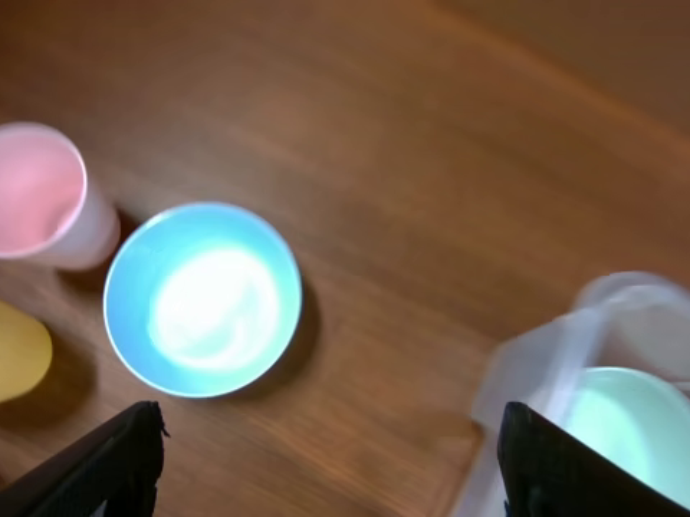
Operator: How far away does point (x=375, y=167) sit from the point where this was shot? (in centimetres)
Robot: About 37.3 centimetres from the camera.
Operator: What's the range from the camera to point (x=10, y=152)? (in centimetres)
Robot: 27.9 centimetres from the camera.
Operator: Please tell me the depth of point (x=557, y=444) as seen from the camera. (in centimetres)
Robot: The depth is 7.5 centimetres.
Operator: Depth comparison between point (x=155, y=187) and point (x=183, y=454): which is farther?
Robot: point (x=155, y=187)
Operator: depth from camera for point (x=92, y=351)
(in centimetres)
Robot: Approximately 31.8 centimetres.
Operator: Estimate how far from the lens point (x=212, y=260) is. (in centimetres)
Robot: It's about 33.5 centimetres away.
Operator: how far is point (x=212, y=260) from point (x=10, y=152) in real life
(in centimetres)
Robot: I get 13.9 centimetres.
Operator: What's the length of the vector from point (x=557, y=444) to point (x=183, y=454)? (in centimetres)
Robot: Estimated: 29.0 centimetres.
